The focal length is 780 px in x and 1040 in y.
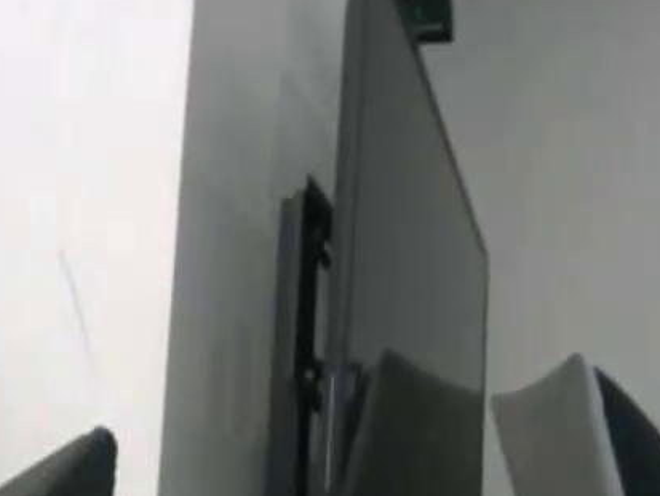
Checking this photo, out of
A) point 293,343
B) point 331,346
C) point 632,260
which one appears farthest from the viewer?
point 632,260

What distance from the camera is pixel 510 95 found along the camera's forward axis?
336.2cm

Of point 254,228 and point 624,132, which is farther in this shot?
point 624,132

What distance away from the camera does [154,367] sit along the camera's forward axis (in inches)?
34.34

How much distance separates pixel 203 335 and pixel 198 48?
10.61 inches

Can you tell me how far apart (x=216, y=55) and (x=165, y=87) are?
0.333 feet

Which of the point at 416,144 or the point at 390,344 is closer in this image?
the point at 390,344

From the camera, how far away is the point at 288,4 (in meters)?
1.274

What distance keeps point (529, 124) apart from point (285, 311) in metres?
2.509

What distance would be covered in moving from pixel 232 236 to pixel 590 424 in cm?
85.1

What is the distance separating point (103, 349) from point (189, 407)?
11.1cm

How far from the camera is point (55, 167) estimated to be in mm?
980

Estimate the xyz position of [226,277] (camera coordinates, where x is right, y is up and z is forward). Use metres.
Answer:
(-0.134, -0.031, 1.023)

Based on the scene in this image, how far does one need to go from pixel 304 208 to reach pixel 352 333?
211 mm

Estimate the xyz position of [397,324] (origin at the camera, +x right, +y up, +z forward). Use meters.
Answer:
(0.091, -0.077, 1.029)

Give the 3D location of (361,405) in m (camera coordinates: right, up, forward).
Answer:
(0.038, -0.138, 0.890)

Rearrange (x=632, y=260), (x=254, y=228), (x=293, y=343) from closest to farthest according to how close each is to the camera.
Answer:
1. (x=293, y=343)
2. (x=254, y=228)
3. (x=632, y=260)

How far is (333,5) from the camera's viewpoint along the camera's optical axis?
146.4cm

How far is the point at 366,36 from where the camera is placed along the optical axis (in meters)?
0.965

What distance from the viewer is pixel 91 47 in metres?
1.016

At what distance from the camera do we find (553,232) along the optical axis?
10.291ft

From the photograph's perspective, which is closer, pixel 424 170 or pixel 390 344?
pixel 390 344

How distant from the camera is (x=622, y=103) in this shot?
316.1 centimetres
